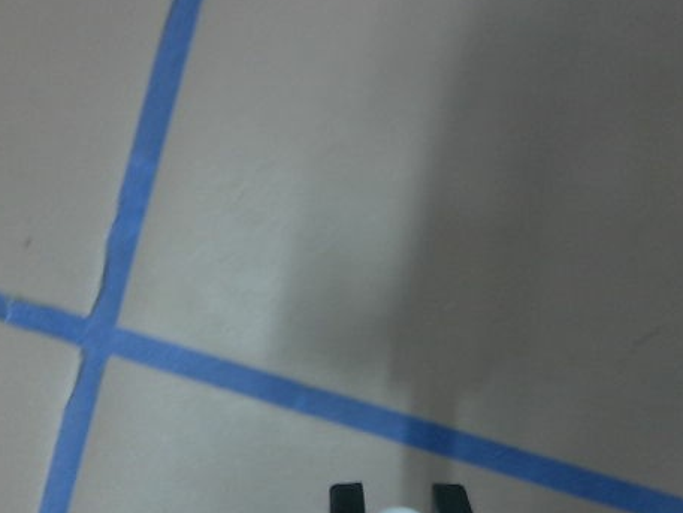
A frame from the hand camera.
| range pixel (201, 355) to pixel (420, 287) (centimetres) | 7.7 |
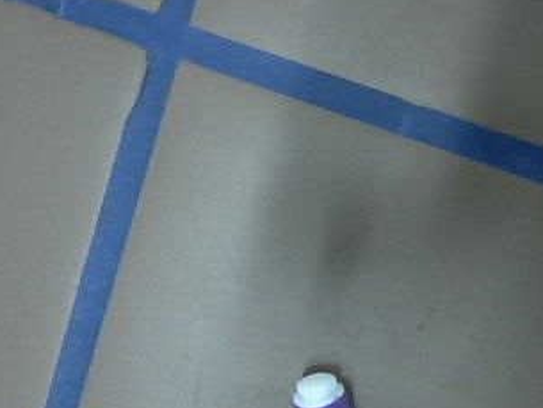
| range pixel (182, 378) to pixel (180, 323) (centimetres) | 1.7 |
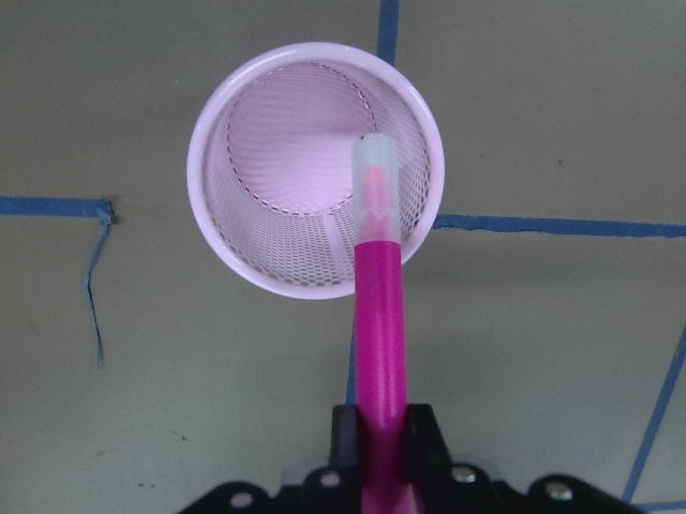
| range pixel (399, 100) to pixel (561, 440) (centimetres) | 31.3 |
